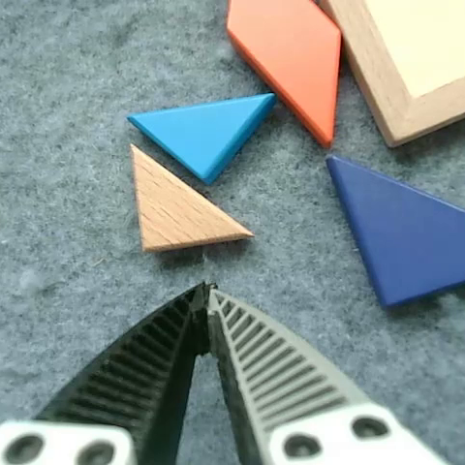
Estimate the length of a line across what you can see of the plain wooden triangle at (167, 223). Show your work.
Real size ≈ 2.3 cm
Edges: (147, 250), (193, 189)
Size in the image = sqrt((193 - 147)^2 + (250 - 189)^2) = 76 px
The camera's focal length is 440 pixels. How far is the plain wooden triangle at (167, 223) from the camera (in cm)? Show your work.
Distance = focal length * real size / size in the image = 440 * 2.3 / 76 = 13.3 cm
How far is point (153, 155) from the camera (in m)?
0.146
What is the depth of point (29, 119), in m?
0.154
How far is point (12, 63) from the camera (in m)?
0.158
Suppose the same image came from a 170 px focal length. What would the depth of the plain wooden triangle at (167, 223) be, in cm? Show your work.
Distance = focal length * real size / size in the image = 170 * 2.3 / 76 = 5.1 cm
